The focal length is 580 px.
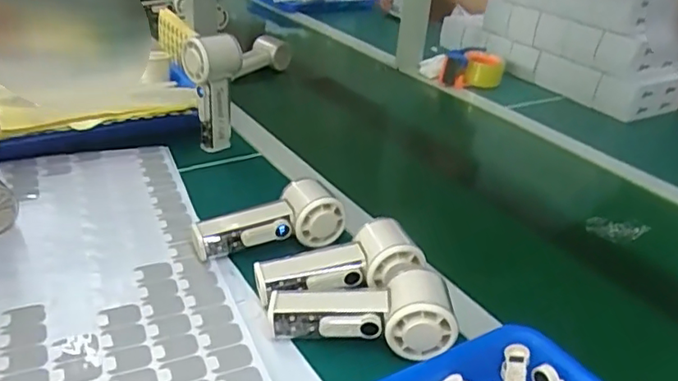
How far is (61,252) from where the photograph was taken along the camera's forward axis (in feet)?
1.89

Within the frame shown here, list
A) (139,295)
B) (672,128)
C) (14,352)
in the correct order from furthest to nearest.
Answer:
(672,128) > (139,295) > (14,352)

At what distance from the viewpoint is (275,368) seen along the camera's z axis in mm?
470

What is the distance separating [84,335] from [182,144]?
0.36 metres

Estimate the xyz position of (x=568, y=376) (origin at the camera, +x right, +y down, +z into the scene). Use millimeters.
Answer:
(179, 145, 453)

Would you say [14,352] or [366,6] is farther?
[366,6]

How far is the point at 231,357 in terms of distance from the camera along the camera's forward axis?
1.545 feet

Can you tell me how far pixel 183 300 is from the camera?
1.732ft

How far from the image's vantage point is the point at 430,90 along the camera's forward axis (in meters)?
1.15

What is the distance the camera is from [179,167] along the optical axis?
2.427 ft

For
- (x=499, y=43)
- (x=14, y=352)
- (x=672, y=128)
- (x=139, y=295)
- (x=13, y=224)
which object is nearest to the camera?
(x=14, y=352)

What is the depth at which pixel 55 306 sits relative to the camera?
511 millimetres

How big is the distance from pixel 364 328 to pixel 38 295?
297 mm

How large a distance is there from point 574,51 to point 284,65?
0.55m

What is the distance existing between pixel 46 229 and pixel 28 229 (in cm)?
1.8

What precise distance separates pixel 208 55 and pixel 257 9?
1.09 meters

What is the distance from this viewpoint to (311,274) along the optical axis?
1.729 ft

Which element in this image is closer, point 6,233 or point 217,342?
point 217,342

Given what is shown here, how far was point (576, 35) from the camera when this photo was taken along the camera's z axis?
3.533ft

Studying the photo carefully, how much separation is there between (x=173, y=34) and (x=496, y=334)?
0.75m

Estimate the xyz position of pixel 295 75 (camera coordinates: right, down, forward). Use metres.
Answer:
(-0.087, -0.227, 1.144)

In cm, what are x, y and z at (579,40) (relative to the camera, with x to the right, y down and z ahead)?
(44.4, -27.7, 107.3)

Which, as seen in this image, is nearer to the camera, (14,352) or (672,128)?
(14,352)
